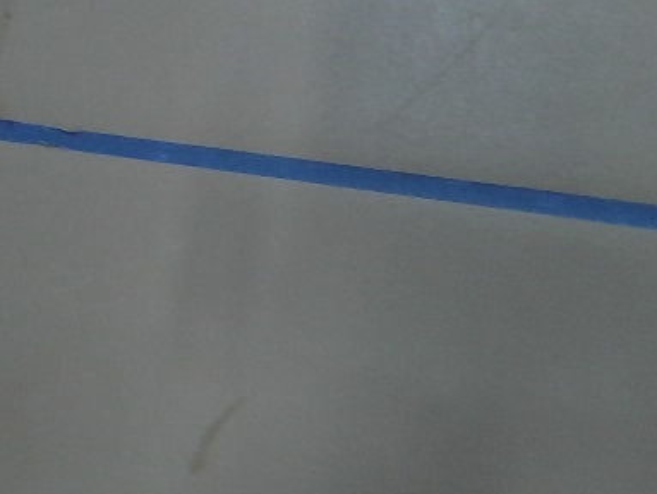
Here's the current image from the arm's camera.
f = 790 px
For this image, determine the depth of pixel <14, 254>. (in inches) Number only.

14.0

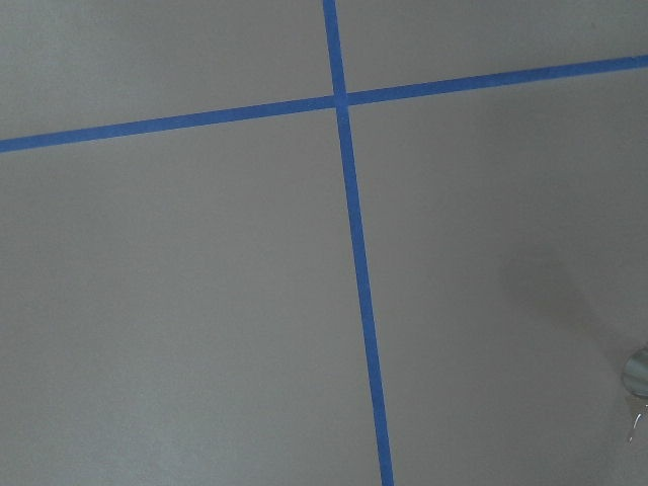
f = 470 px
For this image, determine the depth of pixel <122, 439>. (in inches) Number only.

15.7

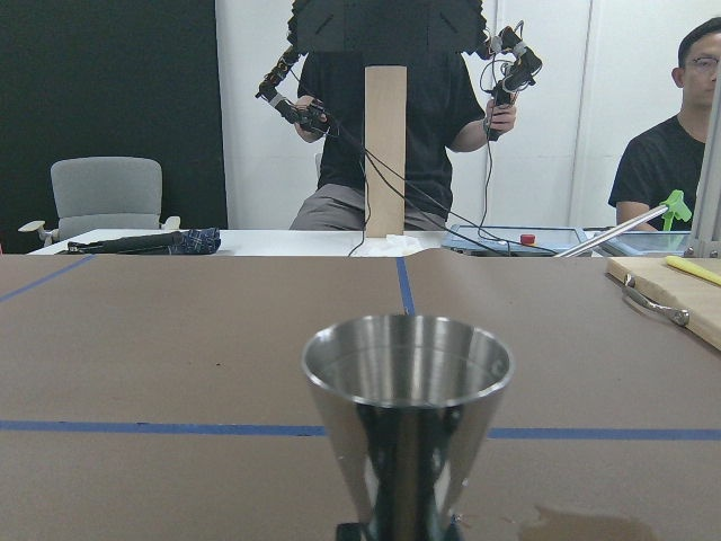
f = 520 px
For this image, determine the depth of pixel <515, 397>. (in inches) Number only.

13.1

